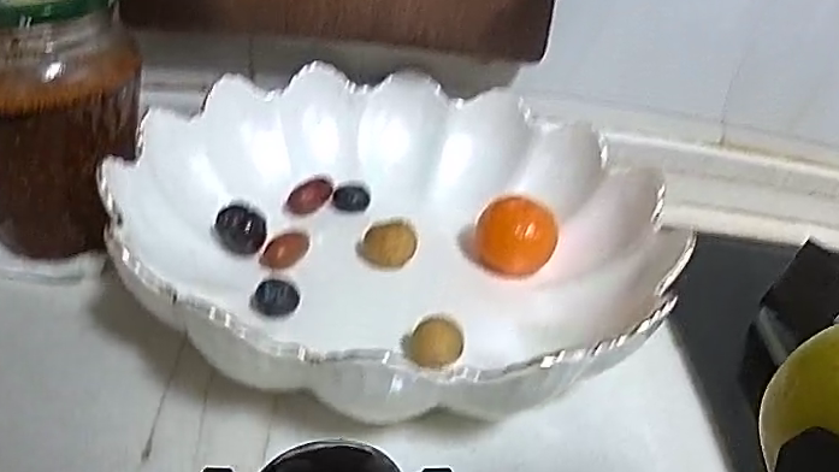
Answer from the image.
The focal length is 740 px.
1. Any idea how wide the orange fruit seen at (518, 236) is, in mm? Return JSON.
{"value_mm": 44}
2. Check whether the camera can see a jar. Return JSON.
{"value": true}
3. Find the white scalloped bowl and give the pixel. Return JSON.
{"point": [214, 158]}
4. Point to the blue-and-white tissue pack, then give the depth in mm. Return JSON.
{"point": null, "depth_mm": null}
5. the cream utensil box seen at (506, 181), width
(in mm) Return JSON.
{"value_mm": null}
